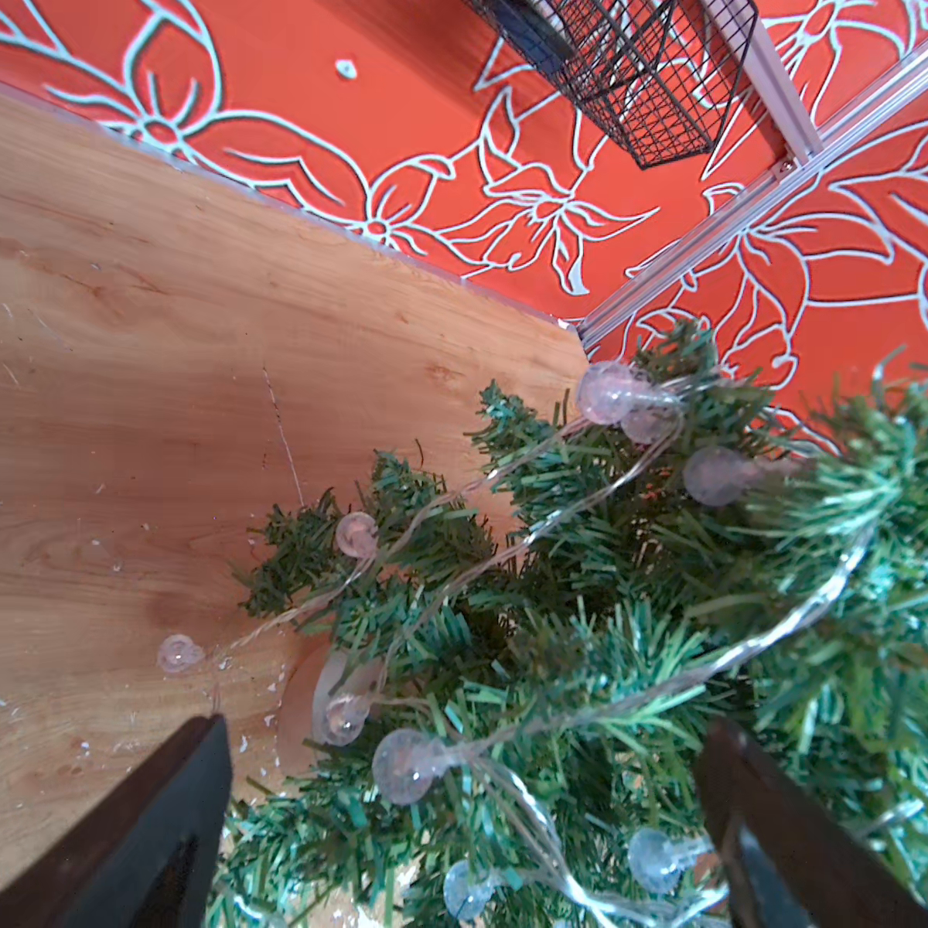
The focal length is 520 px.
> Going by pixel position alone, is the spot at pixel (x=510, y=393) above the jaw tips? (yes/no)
Yes
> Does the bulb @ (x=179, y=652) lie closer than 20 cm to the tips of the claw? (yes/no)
No
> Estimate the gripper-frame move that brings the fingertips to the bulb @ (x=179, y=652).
Left 16.6 cm, down 14.3 cm, forward 15.4 cm
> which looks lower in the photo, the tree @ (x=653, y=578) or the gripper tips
The gripper tips
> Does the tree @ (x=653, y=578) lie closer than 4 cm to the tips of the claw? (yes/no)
No
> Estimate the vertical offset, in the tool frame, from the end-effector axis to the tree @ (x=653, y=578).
Down 2.2 cm
